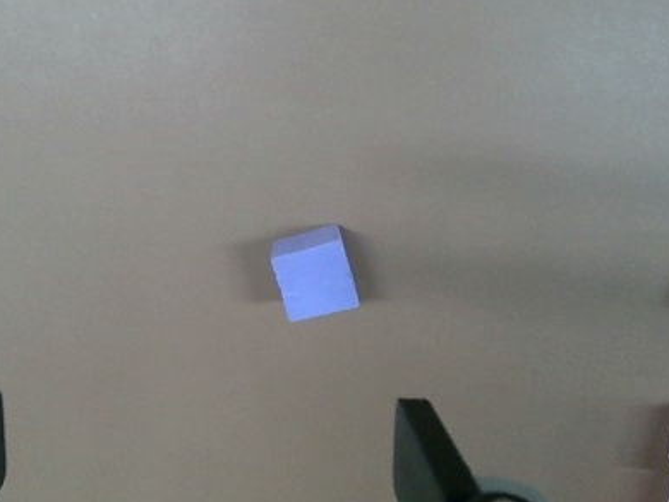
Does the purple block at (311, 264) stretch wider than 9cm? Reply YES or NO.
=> NO
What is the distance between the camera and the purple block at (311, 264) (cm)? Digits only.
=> 54.5
